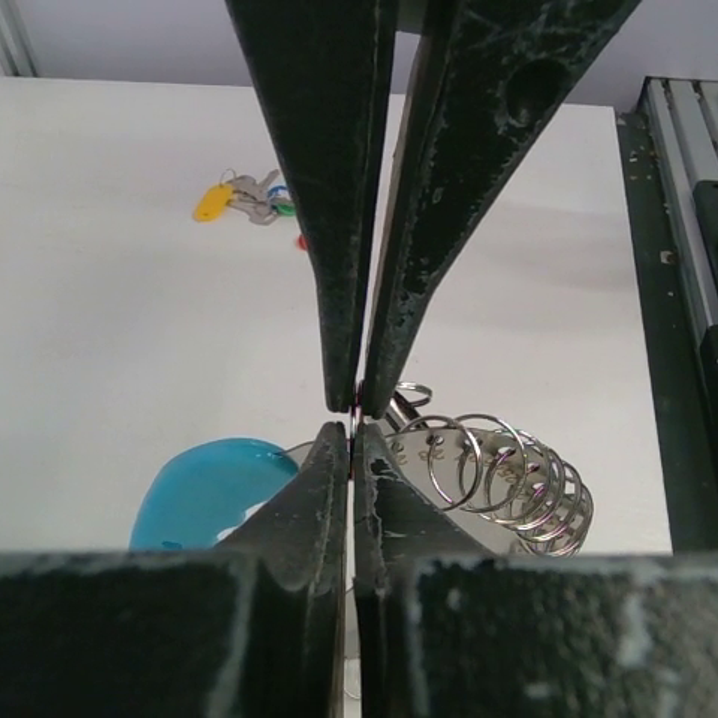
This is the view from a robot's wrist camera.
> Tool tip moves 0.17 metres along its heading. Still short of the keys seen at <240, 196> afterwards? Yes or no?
Yes
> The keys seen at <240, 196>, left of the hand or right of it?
For the keys seen at <240, 196>, it's left.
